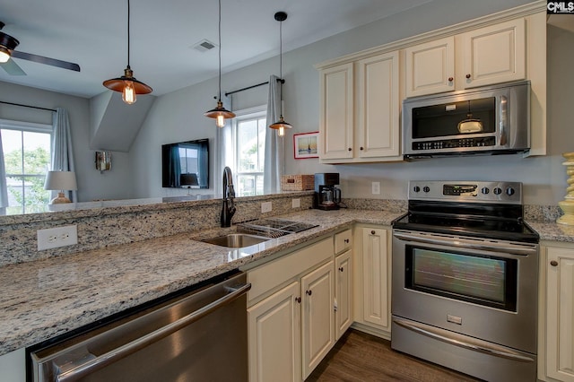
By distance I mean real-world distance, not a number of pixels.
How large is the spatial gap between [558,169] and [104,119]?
622 centimetres

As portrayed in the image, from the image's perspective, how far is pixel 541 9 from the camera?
1703mm

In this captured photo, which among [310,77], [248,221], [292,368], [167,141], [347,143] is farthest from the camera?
[167,141]

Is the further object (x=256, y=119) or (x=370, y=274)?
(x=256, y=119)

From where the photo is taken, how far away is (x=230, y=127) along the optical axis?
3.94 metres

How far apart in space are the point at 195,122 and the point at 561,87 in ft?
14.1

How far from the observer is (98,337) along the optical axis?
0.71 m

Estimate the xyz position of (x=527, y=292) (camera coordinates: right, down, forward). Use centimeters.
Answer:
(137, 58, 153)

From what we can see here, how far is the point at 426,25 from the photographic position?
2.41 metres

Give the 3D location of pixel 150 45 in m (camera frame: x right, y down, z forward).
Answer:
(-1.65, -1.76, 3.24)

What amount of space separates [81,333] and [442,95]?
93.6 inches

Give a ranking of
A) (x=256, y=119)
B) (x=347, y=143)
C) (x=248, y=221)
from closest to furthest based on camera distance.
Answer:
(x=248, y=221) < (x=347, y=143) < (x=256, y=119)

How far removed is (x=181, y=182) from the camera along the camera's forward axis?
4.60 m

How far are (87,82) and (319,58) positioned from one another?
155 inches

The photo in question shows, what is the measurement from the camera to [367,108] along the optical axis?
237cm

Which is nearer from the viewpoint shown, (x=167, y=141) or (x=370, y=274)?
(x=370, y=274)

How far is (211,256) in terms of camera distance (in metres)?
1.17

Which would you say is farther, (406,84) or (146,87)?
(406,84)

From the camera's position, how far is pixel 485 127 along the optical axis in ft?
6.03

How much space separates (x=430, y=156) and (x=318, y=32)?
185 centimetres

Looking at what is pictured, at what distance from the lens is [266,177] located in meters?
3.31

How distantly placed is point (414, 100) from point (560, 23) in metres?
1.05

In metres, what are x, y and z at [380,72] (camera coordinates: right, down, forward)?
(0.79, -1.01, 2.28)
